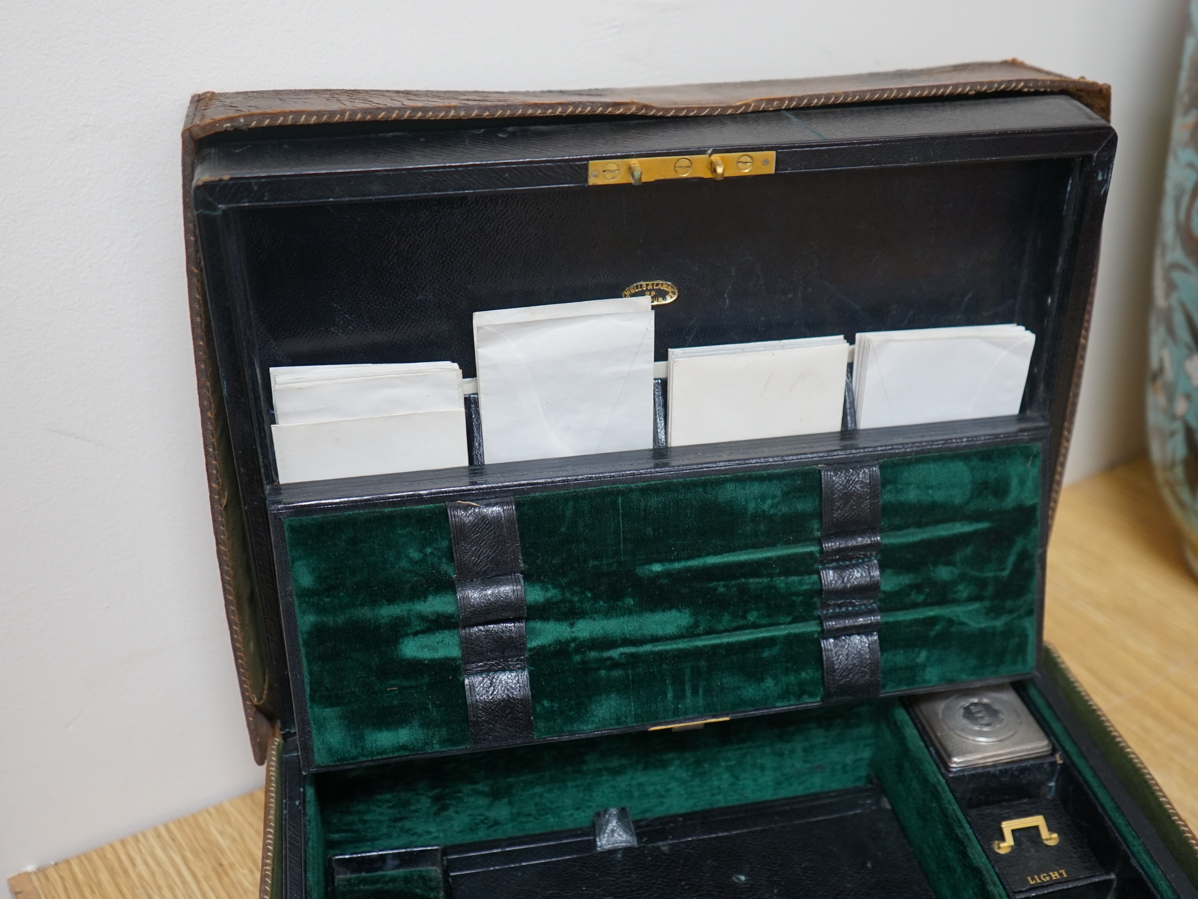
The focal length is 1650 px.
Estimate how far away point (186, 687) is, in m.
0.671
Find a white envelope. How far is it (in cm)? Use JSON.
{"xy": [370, 445], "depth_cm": 56.3}
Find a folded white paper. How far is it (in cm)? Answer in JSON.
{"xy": [367, 419], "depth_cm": 55.7}
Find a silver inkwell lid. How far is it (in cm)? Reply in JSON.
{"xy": [979, 727], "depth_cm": 63.4}
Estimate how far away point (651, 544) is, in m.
0.593
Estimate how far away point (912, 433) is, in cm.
61.0
